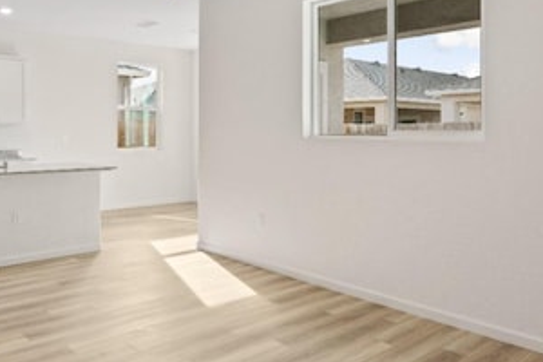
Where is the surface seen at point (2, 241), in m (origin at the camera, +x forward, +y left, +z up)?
(4.80, 2.43, -0.54)

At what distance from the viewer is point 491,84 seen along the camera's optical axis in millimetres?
3486

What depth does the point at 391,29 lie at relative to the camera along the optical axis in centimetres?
406

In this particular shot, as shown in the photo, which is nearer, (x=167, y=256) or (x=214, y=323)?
(x=214, y=323)

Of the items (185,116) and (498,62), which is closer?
(498,62)

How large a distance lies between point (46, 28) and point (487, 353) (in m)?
6.21

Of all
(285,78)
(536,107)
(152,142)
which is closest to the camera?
(536,107)

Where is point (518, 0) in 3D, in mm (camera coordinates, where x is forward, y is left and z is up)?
(3323, -1426, 1061)

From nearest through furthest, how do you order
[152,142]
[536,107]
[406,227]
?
[536,107], [406,227], [152,142]

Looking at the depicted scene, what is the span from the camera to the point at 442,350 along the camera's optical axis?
338 centimetres

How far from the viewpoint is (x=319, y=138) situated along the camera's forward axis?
4479mm

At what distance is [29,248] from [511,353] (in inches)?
155

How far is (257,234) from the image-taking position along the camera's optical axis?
5.07 meters

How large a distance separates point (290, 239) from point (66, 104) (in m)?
4.36

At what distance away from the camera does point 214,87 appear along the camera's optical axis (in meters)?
5.39

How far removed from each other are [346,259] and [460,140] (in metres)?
1.28

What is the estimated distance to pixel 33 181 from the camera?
500 centimetres

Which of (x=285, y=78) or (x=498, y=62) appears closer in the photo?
(x=498, y=62)

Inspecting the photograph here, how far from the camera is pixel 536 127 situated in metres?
3.32

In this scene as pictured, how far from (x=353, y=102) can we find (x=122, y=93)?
16.2 feet

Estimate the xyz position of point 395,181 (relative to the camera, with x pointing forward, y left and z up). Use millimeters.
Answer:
(3998, -847, 8)

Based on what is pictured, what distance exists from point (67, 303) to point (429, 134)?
2.77m

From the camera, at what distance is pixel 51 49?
23.8ft
